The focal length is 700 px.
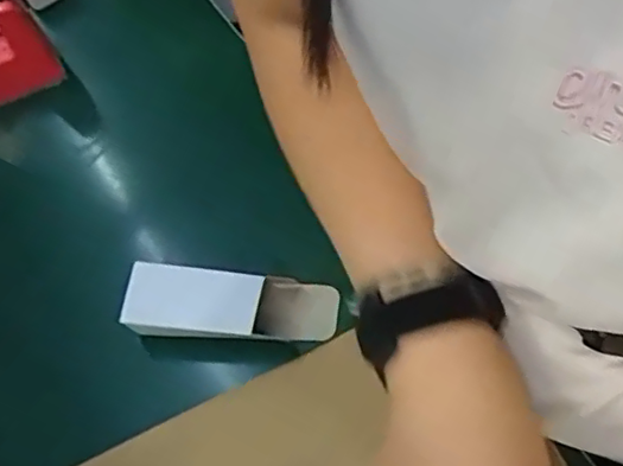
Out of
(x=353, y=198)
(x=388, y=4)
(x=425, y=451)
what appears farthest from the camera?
(x=353, y=198)

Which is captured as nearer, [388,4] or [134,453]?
[388,4]

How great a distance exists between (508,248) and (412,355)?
2.99 inches

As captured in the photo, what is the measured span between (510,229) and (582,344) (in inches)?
4.01

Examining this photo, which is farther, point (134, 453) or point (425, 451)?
point (134, 453)

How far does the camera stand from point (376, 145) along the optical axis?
312mm

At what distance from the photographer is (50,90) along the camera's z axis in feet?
2.044

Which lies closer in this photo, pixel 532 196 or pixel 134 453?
pixel 532 196

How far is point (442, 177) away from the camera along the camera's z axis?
9.07 inches

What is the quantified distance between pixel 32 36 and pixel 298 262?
348 millimetres

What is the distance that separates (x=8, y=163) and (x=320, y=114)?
43.6 centimetres

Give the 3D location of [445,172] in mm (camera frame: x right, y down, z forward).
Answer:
(45, -19, 227)

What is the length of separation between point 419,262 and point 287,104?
0.105 m

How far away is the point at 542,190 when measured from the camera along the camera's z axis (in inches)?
7.80

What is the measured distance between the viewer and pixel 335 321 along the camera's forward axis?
0.470 m

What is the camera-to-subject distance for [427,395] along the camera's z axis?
268 mm

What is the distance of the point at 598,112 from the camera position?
0.567 ft

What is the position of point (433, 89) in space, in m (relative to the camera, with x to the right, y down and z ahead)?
(0.036, -0.041, 0.201)

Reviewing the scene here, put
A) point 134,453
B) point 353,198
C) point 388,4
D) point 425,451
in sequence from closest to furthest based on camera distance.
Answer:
point 388,4 → point 425,451 → point 353,198 → point 134,453

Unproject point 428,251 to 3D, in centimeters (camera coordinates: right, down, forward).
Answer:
(5.2, 0.9, 29.4)

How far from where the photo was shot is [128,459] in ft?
1.467

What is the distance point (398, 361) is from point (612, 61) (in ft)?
0.533

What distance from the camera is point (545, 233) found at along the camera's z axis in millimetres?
207
